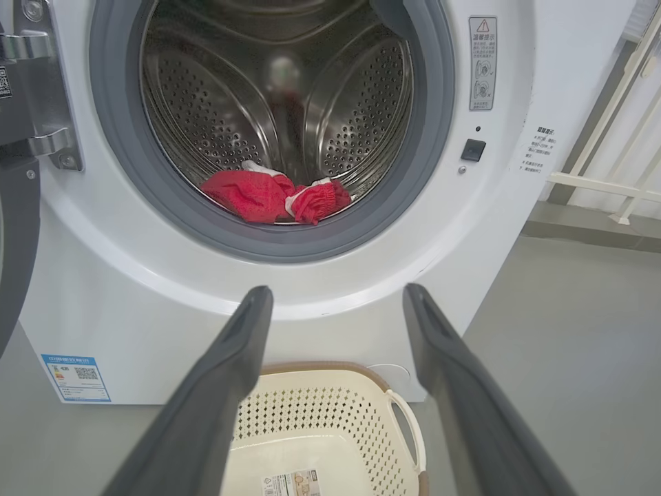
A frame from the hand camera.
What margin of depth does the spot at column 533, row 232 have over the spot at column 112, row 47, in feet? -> about 3.3 feet
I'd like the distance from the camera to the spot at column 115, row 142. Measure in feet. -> about 1.0 feet
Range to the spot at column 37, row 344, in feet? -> about 1.4 feet
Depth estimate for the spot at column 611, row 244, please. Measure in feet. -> about 4.1 feet
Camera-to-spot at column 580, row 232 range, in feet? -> about 4.1 feet
